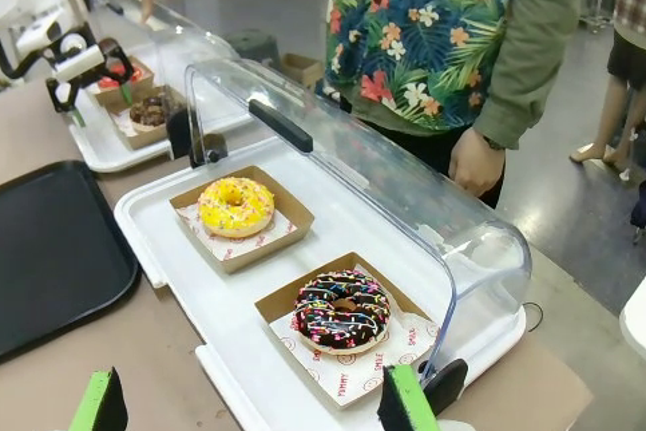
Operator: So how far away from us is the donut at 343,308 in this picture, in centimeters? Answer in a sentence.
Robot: The estimated depth of the donut at 343,308 from the camera is 45.8 centimeters.
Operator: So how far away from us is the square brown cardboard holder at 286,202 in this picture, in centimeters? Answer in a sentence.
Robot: The estimated depth of the square brown cardboard holder at 286,202 from the camera is 61.0 centimeters.
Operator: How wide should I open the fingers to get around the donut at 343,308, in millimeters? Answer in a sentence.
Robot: To fit around the donut at 343,308, the fingers should spread 92 millimeters.
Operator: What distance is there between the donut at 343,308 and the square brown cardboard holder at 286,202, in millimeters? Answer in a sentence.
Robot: The Euclidean distance from the donut at 343,308 to the square brown cardboard holder at 286,202 measures 194 millimeters.
